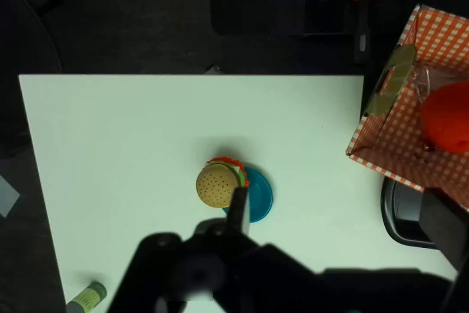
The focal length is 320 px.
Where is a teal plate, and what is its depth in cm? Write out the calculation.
Pixel: (262, 198)
Edges: (257, 168), (262, 218)
Size in pixels = √((262 − 257)² + (218 − 168)²) = 50 px
True size ≈ 8.6 cm
Depth = focal length × true size / size in pixels = 320 × 8.6 / 50 = 55.0 cm
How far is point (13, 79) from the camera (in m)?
1.12
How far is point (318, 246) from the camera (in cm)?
53.0
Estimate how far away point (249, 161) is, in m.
0.52
